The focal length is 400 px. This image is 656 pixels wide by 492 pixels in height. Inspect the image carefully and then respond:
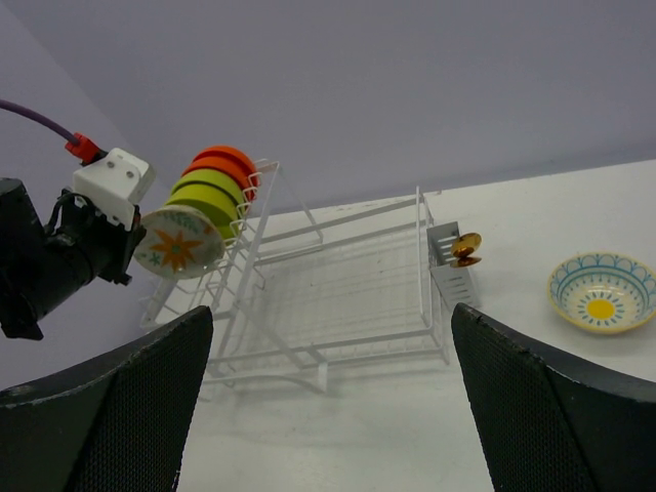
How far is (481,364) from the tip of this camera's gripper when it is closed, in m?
0.056

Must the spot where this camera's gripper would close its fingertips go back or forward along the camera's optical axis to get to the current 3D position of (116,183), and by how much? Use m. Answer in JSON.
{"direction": "forward", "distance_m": 0.210}

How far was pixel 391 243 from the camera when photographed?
792 millimetres

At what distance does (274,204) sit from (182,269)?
520 millimetres

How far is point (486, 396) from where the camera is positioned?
0.114 m

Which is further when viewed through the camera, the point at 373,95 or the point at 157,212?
the point at 373,95

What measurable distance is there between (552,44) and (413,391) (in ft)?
1.813

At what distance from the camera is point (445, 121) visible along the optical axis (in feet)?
2.426

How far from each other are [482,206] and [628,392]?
0.739 m

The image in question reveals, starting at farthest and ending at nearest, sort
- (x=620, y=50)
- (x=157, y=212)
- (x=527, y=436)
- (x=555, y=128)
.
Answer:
(x=555, y=128), (x=620, y=50), (x=157, y=212), (x=527, y=436)

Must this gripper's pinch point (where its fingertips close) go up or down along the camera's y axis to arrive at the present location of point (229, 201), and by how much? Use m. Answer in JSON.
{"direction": "up", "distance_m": 0.091}

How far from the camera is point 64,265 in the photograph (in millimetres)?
358

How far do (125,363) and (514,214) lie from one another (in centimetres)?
73.0

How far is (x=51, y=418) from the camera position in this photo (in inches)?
2.51

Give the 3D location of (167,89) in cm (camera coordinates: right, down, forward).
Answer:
(-36.5, -35.2, 86.5)

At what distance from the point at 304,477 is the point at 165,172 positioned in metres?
0.844

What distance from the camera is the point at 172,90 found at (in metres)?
0.863

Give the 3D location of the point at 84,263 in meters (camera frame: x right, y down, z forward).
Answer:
(-0.234, 0.011, 0.372)

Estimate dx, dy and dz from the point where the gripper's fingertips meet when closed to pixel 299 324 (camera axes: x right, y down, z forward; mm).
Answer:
(-66, 115, 599)

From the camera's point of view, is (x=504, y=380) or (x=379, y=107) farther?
(x=379, y=107)

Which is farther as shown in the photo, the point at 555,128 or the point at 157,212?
the point at 555,128

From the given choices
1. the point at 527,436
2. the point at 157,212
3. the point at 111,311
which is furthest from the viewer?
the point at 111,311

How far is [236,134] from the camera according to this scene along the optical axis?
90.8cm

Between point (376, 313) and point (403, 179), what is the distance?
324mm

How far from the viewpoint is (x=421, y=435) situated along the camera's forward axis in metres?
0.533

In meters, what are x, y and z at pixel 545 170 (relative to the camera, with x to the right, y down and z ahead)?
(0.397, -0.155, 0.759)

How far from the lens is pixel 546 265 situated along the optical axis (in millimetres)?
622
